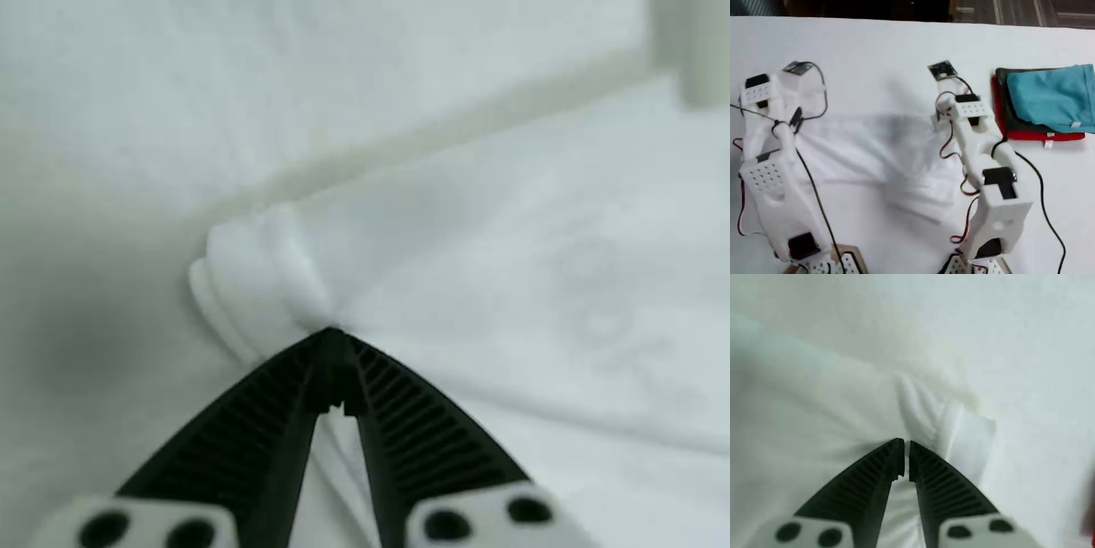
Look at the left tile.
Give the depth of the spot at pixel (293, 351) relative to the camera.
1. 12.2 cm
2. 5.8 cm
1.
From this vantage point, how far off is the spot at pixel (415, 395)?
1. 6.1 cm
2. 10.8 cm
2.
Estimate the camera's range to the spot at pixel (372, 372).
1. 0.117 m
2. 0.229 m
1.
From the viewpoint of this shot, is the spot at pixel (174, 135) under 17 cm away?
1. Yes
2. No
1.
